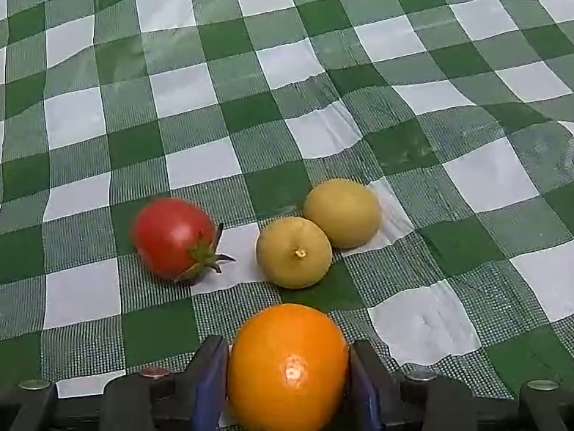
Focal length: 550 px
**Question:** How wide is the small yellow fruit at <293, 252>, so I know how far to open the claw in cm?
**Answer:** 2.7

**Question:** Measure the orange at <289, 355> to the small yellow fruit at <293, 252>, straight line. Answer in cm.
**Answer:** 6.8

